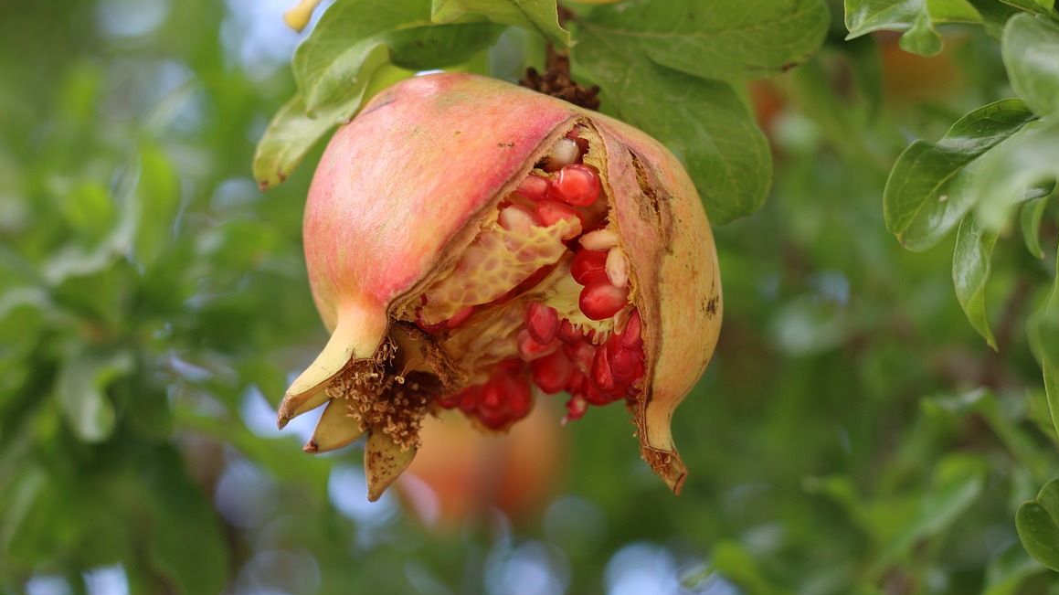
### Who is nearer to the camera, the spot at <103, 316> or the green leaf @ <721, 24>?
the green leaf @ <721, 24>

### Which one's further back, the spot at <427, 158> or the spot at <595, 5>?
the spot at <595, 5>

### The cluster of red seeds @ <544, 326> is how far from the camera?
~0.320 metres

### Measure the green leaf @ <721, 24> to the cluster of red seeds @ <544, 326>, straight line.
~0.078 metres

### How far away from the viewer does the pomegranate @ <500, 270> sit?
~0.308 metres

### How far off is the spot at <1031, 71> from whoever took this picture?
~0.276 metres

